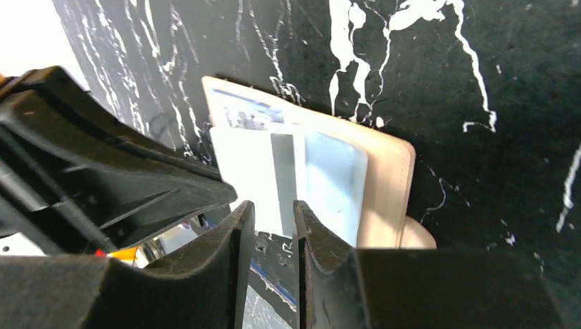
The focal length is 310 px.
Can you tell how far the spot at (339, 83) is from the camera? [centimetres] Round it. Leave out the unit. 14
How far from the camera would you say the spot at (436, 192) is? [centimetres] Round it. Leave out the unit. 13
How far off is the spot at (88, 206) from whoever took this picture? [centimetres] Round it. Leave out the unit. 17
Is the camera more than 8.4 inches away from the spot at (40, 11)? Yes.
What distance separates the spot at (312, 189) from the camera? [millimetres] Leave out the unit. 176
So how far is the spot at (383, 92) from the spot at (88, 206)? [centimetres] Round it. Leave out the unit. 16
